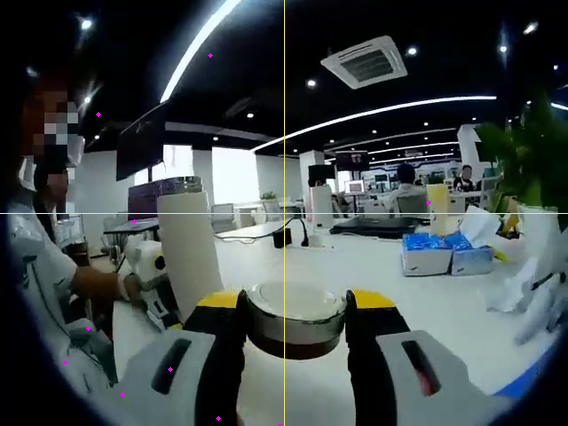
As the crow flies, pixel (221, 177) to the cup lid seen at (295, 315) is 215.6 inches.
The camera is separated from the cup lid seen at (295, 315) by 3.1 inches.
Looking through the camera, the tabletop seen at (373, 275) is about 13.8 inches away.
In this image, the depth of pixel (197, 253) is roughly 6.7 inches.
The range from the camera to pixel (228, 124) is 159.4 inches.
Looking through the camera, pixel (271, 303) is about 3.4 inches away.
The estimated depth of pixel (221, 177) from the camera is 199.5 inches.
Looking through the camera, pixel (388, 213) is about 92.7 inches away.
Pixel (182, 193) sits 6.4 inches from the camera.
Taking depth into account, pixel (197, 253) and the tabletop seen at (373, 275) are 13.2 inches apart.
